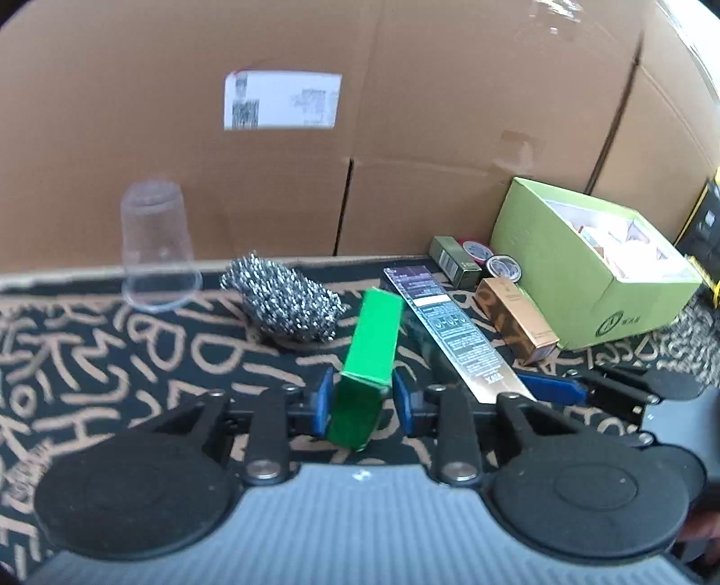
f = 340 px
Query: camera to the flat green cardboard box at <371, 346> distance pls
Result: Approximately 13.3 cm
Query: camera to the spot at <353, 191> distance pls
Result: Approximately 26.1 cm
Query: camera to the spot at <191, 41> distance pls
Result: Approximately 14.2 cm
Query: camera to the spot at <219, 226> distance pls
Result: Approximately 23.9 cm
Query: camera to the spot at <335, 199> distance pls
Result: Approximately 26.1 cm
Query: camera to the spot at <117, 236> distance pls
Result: Approximately 20.8 cm
